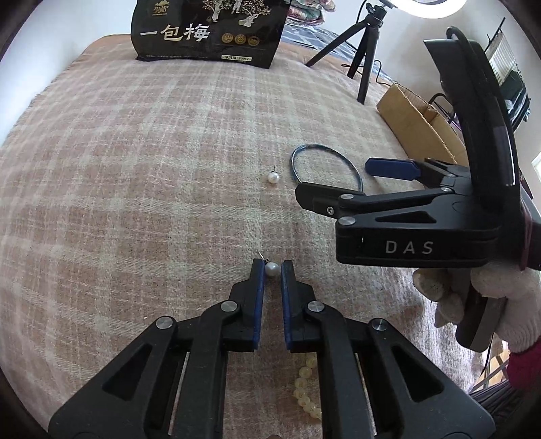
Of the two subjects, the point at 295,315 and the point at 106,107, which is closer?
the point at 295,315

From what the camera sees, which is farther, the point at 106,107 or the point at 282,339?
the point at 106,107

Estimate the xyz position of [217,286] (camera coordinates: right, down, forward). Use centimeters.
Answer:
(-3.1, 4.3, 11.2)

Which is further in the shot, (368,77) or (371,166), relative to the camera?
(368,77)

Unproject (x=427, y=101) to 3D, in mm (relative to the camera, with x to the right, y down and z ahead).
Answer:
(1691, -1205, 1524)

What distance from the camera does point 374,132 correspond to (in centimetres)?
25.2

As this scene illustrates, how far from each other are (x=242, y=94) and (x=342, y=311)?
0.766 ft

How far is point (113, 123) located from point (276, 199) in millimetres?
172

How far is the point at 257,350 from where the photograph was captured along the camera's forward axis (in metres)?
0.10

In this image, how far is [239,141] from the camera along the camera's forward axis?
17.0 centimetres

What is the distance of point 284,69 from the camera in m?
0.28

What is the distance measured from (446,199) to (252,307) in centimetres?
10.5

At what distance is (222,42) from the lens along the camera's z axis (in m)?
0.23

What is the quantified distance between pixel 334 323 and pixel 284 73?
0.33 metres

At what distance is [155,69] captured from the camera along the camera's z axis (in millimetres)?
206

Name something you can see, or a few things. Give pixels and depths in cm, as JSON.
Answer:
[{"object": "small white pearl stud earring", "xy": [272, 269], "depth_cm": 12.3}, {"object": "plaid bed blanket", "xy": [152, 169], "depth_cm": 13.4}]

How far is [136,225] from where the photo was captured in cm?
11.3

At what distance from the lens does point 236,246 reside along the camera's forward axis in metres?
0.13
